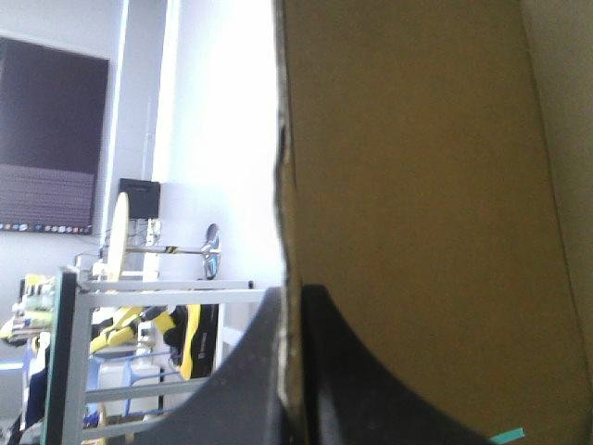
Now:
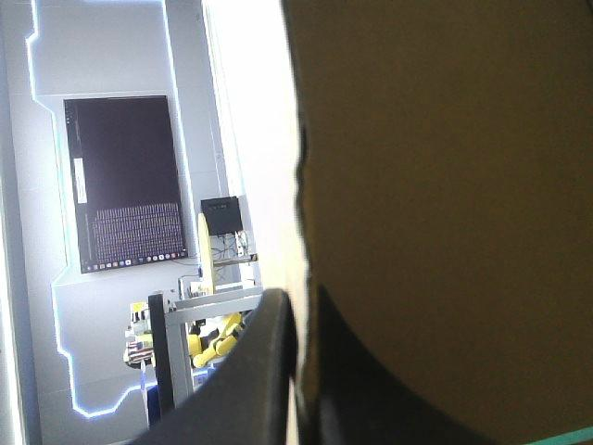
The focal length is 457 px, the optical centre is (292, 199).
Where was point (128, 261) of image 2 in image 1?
[23, 226]
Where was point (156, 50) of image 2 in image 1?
[108, 12]
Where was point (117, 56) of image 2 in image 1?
[64, 5]
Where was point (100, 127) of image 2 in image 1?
[26, 75]
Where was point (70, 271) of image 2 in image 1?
out of view
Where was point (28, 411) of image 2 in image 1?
out of view
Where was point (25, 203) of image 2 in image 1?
out of view
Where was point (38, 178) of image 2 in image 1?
out of view
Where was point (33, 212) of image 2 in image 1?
out of view
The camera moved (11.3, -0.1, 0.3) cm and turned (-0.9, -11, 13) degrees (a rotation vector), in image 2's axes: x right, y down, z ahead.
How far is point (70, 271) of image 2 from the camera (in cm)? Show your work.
In image 1: out of view, so can't triangulate
Depth by eye ≈ 358.2 cm
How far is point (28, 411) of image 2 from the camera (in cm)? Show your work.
In image 1: out of view, so can't triangulate
Depth by eye ≈ 331.8 cm
